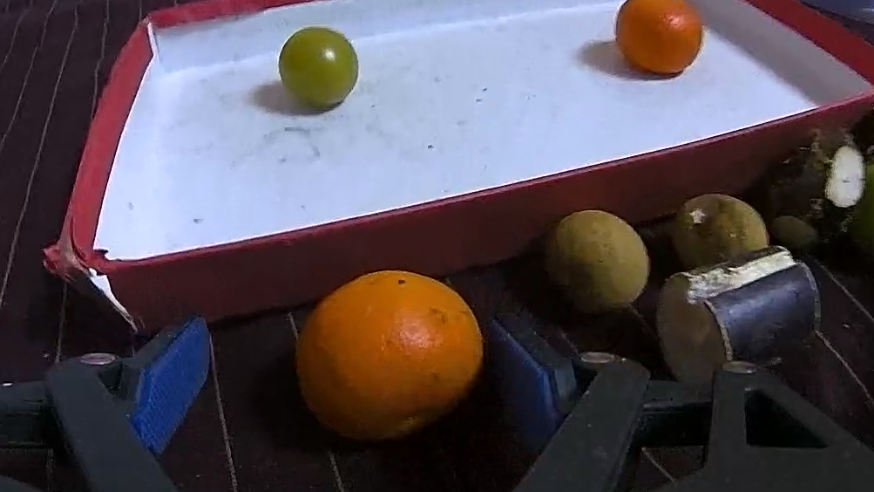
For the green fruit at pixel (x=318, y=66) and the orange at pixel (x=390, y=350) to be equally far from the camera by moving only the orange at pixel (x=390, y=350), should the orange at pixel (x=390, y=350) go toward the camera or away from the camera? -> away from the camera
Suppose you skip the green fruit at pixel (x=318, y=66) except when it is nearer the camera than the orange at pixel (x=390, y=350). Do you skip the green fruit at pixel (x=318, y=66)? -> yes
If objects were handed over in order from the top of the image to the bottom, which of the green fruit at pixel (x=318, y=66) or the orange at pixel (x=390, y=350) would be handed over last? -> the orange
